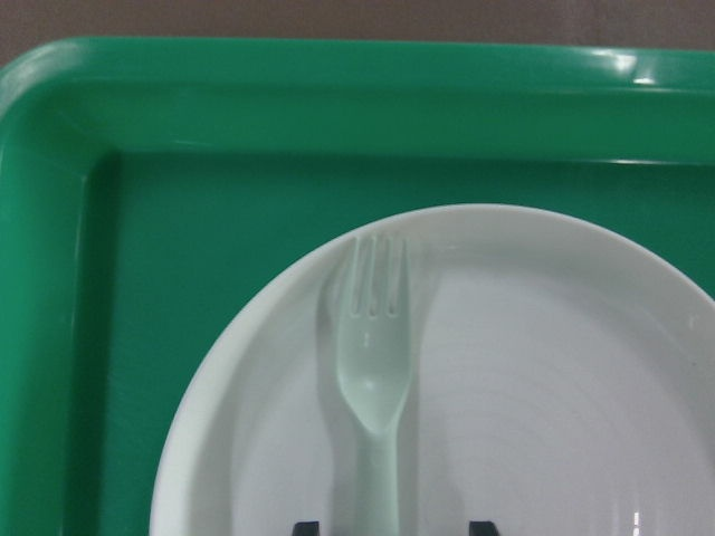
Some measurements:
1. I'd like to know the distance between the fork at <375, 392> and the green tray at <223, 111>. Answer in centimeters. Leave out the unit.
9.7
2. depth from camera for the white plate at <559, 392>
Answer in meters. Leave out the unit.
0.162
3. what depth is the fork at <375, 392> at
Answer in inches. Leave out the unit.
6.2
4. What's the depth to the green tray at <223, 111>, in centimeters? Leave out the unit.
15.7
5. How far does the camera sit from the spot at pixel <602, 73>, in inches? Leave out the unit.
5.8
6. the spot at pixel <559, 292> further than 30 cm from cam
no
